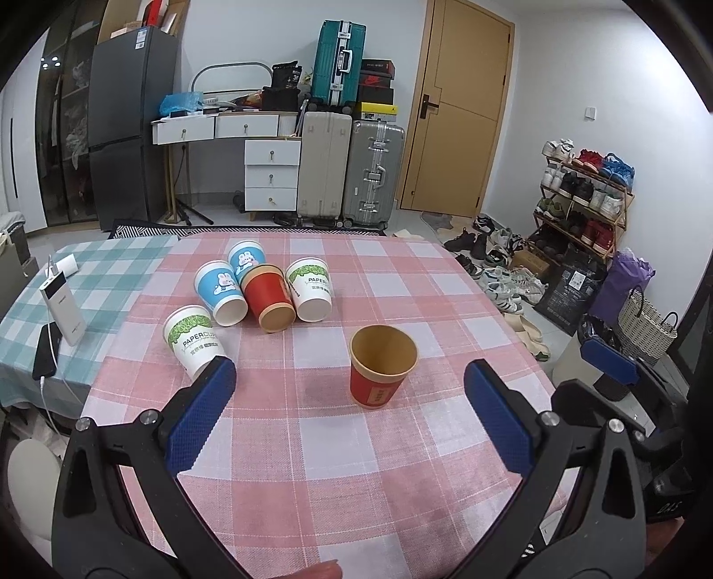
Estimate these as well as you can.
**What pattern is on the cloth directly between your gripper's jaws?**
It has a pink and white checked pattern.

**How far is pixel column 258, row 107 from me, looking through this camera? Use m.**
1.48 m

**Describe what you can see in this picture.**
Your gripper is reaching over a table with several paper cups on it, in a room with suitcases, a white desk, a dark fridge, a wooden door and many shoes.

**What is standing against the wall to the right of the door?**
It is a shoe rack filled with several pairs of shoes.

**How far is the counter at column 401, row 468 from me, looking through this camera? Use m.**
0.24 m

